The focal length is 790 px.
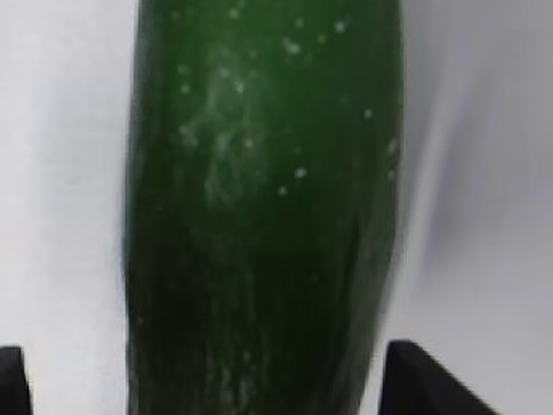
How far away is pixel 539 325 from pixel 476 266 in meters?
0.02

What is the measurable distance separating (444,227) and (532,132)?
0.02 metres

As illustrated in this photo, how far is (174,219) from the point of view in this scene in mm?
103

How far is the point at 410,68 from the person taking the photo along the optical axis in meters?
0.14

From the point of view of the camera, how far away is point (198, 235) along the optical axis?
0.336 ft

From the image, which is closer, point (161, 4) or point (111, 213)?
point (161, 4)

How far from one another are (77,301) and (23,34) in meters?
0.05

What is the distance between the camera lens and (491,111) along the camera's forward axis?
0.14 metres

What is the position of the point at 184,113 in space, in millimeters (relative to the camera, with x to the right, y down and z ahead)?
(-12, -12, 99)

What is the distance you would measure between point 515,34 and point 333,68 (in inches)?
1.99

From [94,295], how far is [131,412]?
36 millimetres

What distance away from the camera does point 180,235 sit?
0.10m

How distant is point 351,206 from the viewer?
10.5 cm

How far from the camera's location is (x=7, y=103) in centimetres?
14.1

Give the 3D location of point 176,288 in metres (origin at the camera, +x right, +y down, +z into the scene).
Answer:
(-0.014, 0.011, 0.106)

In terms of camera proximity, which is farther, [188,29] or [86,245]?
[86,245]

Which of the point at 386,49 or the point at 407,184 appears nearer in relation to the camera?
the point at 386,49

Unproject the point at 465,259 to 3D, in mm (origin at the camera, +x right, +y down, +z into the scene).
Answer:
(35, 10, 150)

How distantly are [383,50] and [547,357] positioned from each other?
82 millimetres

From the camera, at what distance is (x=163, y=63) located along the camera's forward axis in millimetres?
100

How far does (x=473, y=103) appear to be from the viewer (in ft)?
0.46
